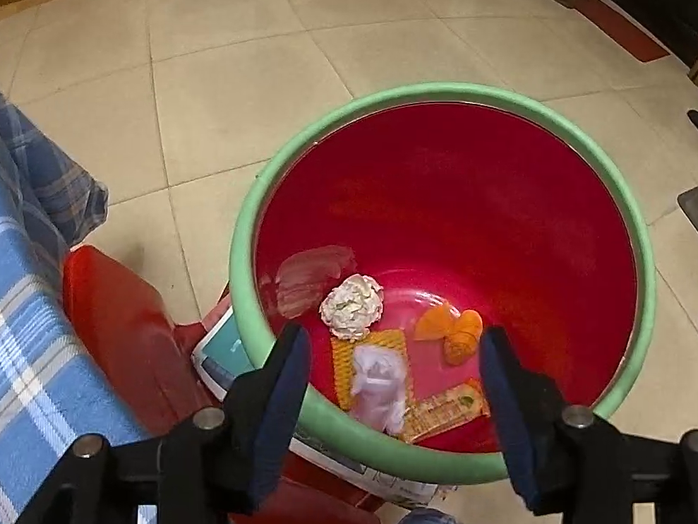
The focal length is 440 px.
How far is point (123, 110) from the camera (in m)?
0.922
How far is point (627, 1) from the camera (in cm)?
210.9
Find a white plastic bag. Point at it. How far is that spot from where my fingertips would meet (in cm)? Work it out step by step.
Where the fingertips would meet: at (398, 337), depth ≈ 13.1 cm
White plastic bag: at (379, 385), depth ≈ 38.3 cm
Ahead = object depth − fingertip depth = 38.3 − 13.1 = 25.2 cm
Right of the fingertips ≈ -1.9 cm
Down from the fingertips ≈ 11.5 cm
Total distance = √(ahead² + right² + down²) = √(25.2² + (-1.9)² + 11.5²) = 27.8 cm
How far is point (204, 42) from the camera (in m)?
1.134
